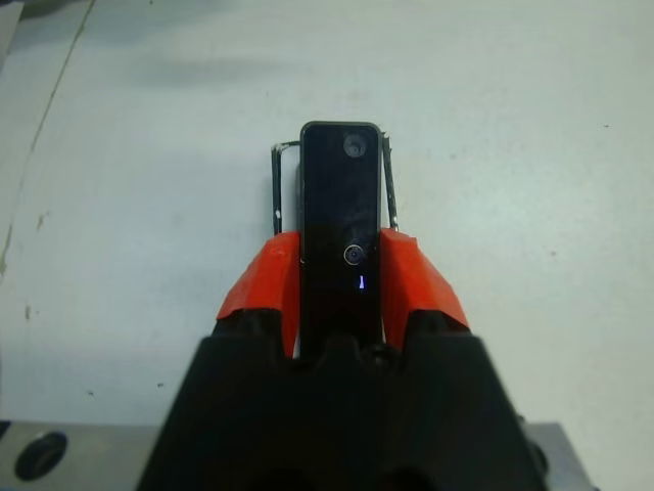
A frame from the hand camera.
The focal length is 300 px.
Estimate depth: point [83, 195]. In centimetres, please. Depth: 16.7cm.
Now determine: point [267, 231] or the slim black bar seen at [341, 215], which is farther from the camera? That would be point [267, 231].
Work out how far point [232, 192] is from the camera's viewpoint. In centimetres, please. About 15.2cm from the camera.
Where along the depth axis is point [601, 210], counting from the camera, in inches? About 4.9in.
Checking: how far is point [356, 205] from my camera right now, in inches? Around 4.4in.
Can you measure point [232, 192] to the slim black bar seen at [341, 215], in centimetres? Around 6.9cm.
